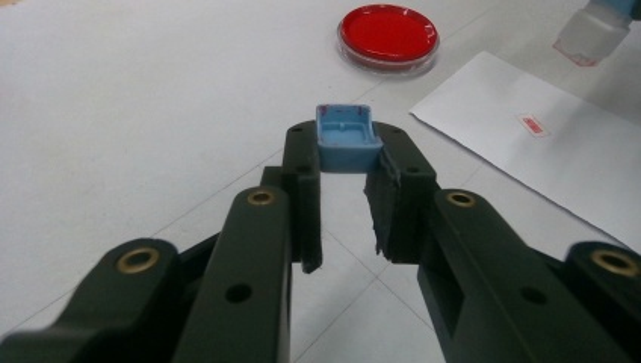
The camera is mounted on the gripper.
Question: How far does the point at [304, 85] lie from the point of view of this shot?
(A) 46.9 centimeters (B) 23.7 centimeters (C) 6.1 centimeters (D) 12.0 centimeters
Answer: B

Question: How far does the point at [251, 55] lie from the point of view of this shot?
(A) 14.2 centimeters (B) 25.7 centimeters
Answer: B

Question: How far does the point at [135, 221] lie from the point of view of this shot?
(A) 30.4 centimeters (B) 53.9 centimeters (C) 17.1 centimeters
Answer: C

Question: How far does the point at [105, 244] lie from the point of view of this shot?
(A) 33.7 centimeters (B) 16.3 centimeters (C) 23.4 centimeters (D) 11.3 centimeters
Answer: B

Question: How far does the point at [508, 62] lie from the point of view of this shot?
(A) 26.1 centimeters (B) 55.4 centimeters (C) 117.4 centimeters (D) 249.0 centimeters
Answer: A

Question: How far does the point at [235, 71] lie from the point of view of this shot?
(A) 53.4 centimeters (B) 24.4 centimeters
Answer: B

